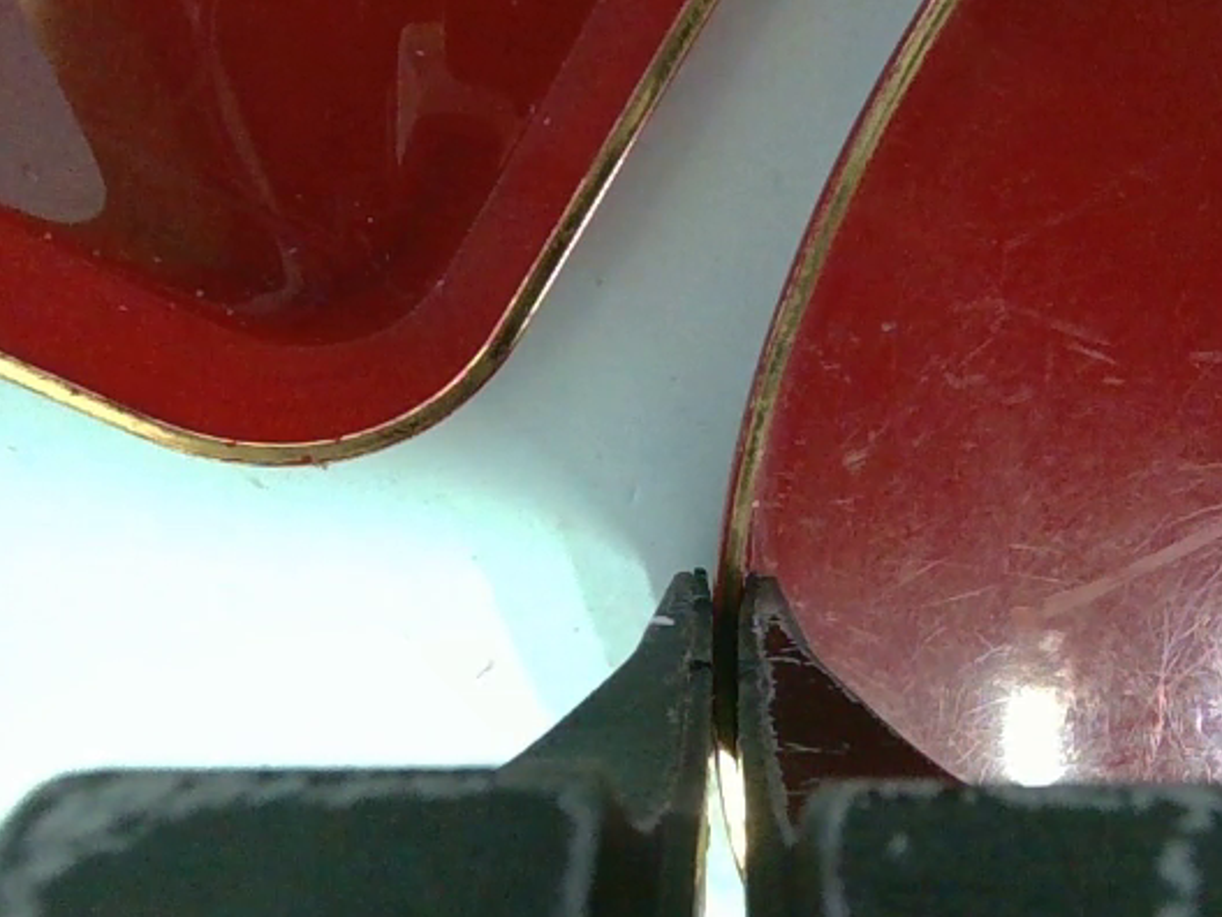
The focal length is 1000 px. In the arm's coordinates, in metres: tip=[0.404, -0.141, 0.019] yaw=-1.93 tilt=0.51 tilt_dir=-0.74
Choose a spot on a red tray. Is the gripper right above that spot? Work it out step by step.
Red tray: pixel (186, 158)
Going straight down, the gripper lands at: (727, 586)
Error right in the image ~ -0.064 m
Error up in the image ~ 0.065 m
Image right, in the arm's axes = (cos(yaw), sin(yaw)) = (cos(-1.93), sin(-1.93)) = (-0.352, -0.936)
Image up, in the arm's axes = (-sin(yaw), cos(yaw)) = (0.936, -0.352)
Move = error right * image right + error up * image up = -0.064 * (-0.352, -0.936) + 0.065 * (0.936, -0.352) = (0.083, 0.037) m
Goal = tip + move = (0.404, -0.141) + (0.083, 0.037) = (0.487, -0.104) m
Distance to move = sqrt(0.083**2 + 0.037**2) = 0.091 m
Lined up (within 0.02 m)? 0.091 >= 0.02, so no
